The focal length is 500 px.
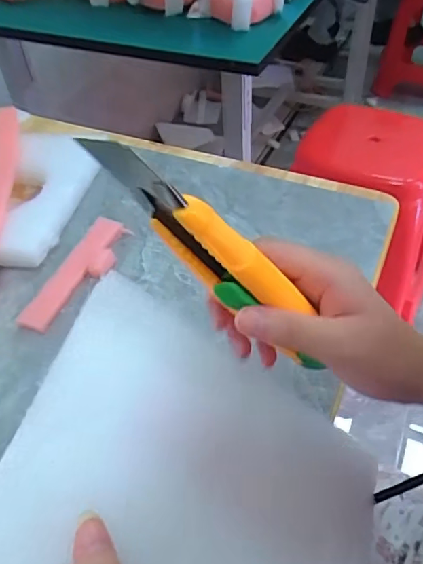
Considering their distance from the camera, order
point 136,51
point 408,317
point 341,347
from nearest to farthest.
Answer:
point 341,347
point 136,51
point 408,317

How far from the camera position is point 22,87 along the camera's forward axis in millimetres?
1049

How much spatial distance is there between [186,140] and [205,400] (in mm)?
1617

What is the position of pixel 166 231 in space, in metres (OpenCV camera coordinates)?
(-0.019, -0.022, 0.212)

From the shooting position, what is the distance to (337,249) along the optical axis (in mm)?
460

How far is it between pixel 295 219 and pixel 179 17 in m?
0.517

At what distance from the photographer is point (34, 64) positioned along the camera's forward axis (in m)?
1.336

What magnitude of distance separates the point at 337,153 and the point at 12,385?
2.750 ft

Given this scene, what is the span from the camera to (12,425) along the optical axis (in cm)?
34.9

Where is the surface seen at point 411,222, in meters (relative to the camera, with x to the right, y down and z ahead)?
(0.413, -0.124, 1.028)

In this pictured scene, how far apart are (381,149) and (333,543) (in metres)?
0.907

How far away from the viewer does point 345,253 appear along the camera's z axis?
1.502ft

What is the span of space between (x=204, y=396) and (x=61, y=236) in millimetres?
260

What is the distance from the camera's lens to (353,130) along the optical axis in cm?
104.8

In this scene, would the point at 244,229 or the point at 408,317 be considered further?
the point at 408,317

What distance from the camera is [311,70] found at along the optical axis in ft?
6.284

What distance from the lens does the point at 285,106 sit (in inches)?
70.98

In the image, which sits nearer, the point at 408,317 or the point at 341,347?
the point at 341,347

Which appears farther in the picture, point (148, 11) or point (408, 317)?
point (408, 317)

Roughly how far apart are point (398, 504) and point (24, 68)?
98.9cm

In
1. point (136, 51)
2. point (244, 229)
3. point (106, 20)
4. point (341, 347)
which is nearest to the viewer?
point (341, 347)

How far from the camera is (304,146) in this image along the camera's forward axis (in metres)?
1.054

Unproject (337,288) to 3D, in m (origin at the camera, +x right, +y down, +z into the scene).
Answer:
(0.063, 0.003, 0.249)
